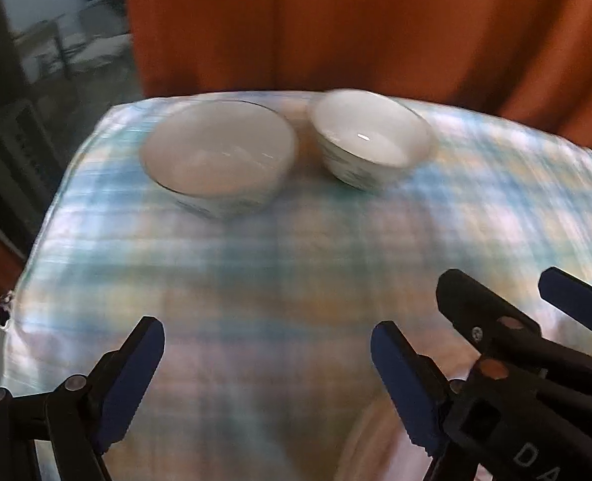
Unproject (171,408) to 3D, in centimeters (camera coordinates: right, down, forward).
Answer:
(-8.3, 11.7, 17.6)

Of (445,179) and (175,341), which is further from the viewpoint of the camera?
(445,179)

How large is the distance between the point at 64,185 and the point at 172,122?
6.45 inches

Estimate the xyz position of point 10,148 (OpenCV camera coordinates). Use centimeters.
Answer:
(-112.9, -37.3, 78.6)

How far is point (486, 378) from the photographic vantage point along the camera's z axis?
0.057 meters

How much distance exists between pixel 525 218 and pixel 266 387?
373mm

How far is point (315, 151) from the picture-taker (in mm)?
333

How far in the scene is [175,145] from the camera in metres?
0.245

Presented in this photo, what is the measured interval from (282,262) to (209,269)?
6.0cm

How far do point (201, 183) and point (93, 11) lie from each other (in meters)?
2.314

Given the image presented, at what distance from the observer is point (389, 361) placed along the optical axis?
9.6 cm

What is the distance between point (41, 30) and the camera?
0.981 metres

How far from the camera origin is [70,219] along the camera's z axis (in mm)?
248

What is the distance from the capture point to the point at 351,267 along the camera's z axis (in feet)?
0.839

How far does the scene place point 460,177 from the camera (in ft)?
1.129

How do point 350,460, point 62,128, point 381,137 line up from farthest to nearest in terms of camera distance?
1. point 62,128
2. point 381,137
3. point 350,460

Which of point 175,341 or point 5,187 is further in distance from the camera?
point 5,187

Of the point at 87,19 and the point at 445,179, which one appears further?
the point at 87,19

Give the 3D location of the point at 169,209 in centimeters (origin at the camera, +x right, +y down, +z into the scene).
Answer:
(-11.7, -2.9, 26.9)

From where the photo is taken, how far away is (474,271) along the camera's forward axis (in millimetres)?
268

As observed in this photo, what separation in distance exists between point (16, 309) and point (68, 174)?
0.173 meters

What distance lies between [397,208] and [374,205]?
0.96 inches

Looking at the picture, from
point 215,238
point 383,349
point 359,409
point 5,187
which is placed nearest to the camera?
point 383,349
